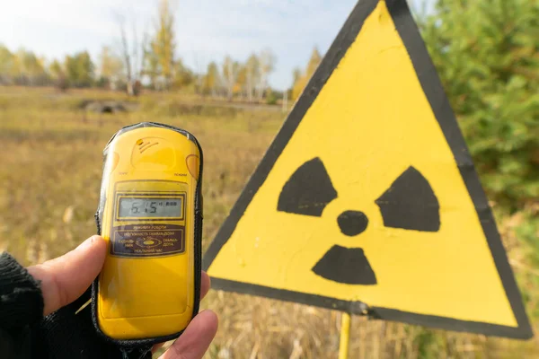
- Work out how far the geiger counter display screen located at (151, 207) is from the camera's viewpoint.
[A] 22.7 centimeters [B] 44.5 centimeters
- [A] 22.7 centimeters
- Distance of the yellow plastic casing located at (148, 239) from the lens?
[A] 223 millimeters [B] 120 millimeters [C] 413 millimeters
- [A] 223 millimeters
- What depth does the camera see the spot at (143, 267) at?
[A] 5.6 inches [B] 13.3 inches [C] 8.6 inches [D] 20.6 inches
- [C] 8.6 inches
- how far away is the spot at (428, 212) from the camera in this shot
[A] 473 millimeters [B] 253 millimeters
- [B] 253 millimeters
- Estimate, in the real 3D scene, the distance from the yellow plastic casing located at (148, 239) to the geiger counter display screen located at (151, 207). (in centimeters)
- 1.8 centimeters
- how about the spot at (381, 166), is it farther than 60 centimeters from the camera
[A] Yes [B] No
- [B] No
